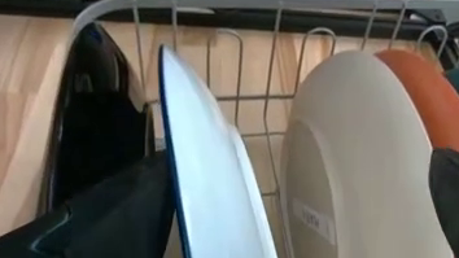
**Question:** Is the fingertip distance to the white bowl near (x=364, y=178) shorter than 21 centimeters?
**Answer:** yes

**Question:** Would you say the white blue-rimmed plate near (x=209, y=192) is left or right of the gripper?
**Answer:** left

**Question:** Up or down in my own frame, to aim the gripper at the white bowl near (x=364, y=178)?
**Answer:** down

